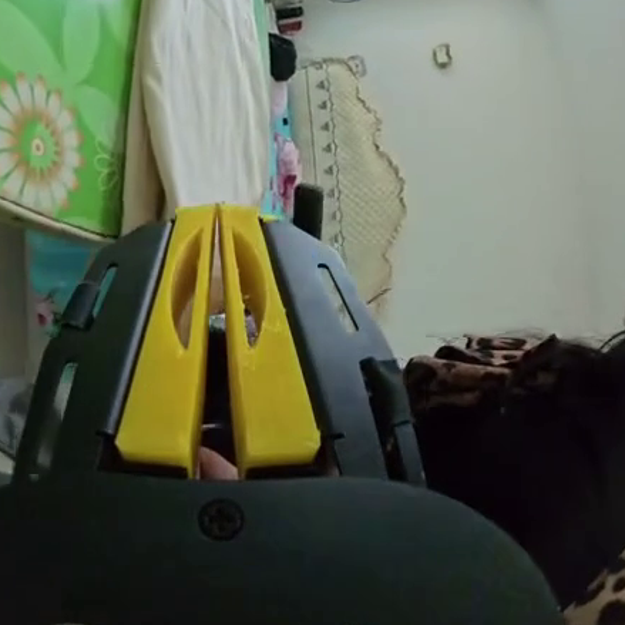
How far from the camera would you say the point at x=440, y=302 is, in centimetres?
341.5 cm.
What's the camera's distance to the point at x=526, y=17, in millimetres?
2774 mm.
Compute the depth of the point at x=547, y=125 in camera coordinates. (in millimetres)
3025 mm.
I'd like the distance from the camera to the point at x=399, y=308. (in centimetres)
341.3 cm.
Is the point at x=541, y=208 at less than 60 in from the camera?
No.
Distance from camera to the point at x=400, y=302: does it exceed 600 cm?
No.
